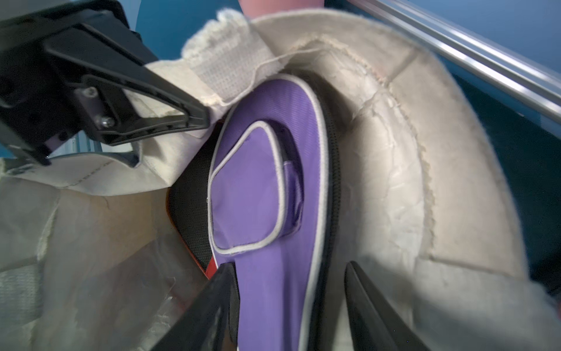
What's the camera's distance to the purple cover located at (266, 194), in cm? -> around 13.3 cm
What distance is the point at (484, 20) from the camera at, in cm? -> around 31.1 cm
Find the distance between the point at (485, 84) and the camera. [cm] -> around 32.3 cm
Of the point at (291, 205) and the point at (416, 137), which has the smaller depth? -> the point at (416, 137)
How far is the point at (299, 134) from where the picture was taken, in cm? -> around 11.3 cm
Give the 3D distance separating the point at (316, 107) and the purple cover located at (266, 194). [cm] -> around 6.3 cm
